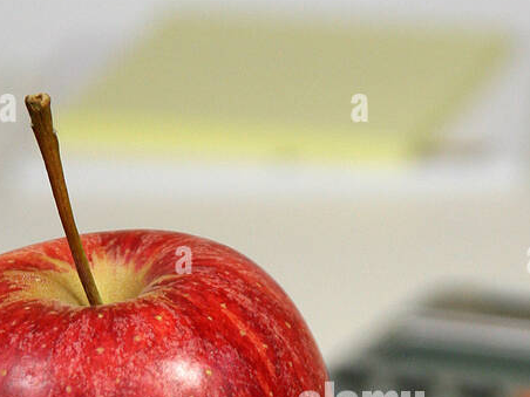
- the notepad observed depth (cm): 88
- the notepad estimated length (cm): 14
